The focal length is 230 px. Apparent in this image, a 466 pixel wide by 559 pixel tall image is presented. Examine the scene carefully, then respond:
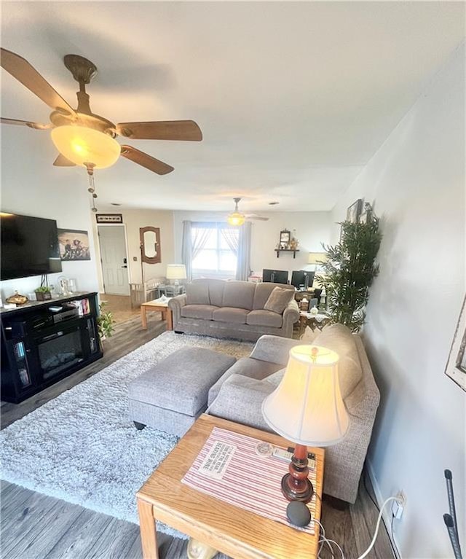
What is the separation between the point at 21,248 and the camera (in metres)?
2.39

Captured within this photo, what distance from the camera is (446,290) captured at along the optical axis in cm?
96

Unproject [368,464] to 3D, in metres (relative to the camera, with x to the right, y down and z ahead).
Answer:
(0.94, 1.29, 1.61)

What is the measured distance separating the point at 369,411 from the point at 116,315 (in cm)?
495

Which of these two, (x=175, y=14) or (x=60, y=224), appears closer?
(x=175, y=14)

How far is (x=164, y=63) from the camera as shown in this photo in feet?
3.75

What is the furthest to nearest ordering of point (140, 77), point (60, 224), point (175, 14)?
point (60, 224), point (140, 77), point (175, 14)

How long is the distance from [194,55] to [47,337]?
9.28 ft

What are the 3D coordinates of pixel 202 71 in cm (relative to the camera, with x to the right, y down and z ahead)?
(-16, -107, 119)

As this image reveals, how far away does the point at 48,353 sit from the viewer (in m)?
2.54

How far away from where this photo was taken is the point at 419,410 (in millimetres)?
1074

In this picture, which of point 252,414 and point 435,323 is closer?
point 435,323

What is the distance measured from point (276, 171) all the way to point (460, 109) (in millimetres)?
1928

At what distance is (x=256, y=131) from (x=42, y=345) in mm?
2955

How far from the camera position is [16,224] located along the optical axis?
234 cm

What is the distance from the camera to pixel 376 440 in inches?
60.2

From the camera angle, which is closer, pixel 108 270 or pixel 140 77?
pixel 140 77

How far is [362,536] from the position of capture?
1229 mm

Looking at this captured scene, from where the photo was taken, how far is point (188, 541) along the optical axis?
120cm

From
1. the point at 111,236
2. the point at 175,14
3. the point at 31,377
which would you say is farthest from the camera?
the point at 111,236

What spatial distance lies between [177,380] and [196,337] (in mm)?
2087

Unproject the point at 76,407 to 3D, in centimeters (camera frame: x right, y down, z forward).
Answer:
(-146, 119, 215)

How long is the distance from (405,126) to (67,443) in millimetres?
3284
